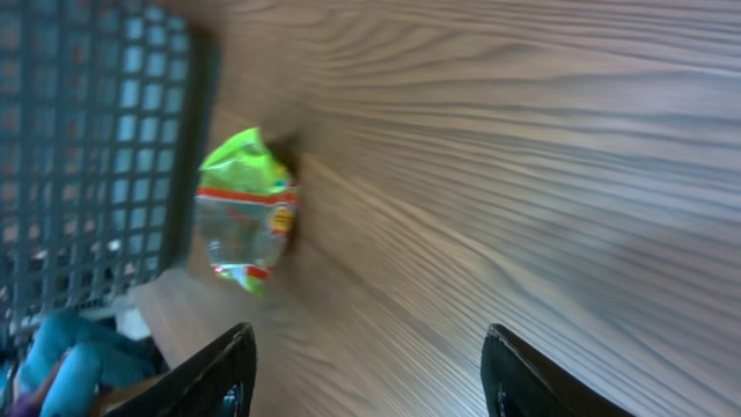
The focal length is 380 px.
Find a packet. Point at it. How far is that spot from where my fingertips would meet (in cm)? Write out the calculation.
Where the fingertips would meet: at (366, 345), depth ≈ 9.5 cm
Packet: at (246, 192), depth ≈ 34.6 cm
Ahead = object depth - fingertip depth = 34.6 - 9.5 = 25.1 cm
Right of the fingertips ≈ -11.1 cm
Down from the fingertips ≈ -4.8 cm
Total distance = sqrt(ahead^2 + right^2 + down^2) = sqrt(25.1^2 + (-11.1)^2 + (-4.8)^2) = 27.9 cm
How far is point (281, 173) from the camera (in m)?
0.334
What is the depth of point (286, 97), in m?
0.365
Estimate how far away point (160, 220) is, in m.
0.465
